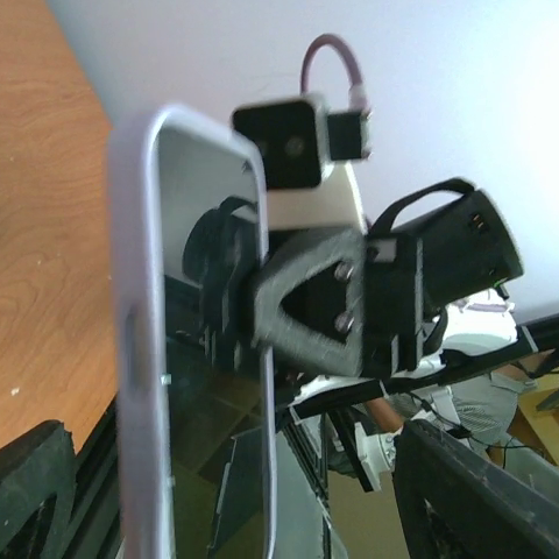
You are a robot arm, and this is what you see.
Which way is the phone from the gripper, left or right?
Left
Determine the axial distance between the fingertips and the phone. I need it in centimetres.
3.6 centimeters
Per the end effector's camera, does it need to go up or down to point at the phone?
Up
